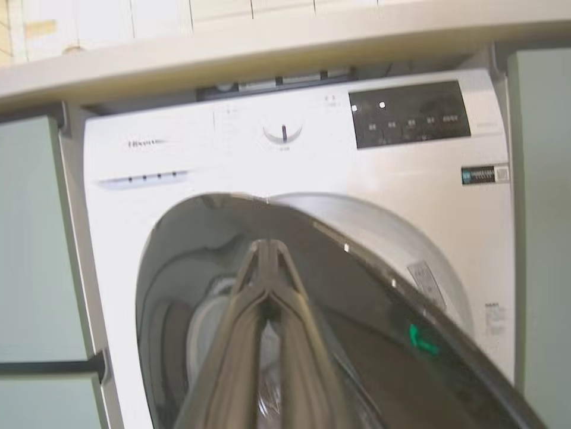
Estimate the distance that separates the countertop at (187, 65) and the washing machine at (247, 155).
13.2 cm
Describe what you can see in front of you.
A white front-loading washing machine sits under a light countertop, with cabinets on both sides. Its round door is swung open, and a control dial and a dark display panel run along the top. My gripper is in the foreground, in front of the door.
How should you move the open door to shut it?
Swing it gently on its hinge, then push until it latches.
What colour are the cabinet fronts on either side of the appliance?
Pale green
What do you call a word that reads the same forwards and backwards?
A palindrome
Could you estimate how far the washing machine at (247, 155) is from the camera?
38.4 cm
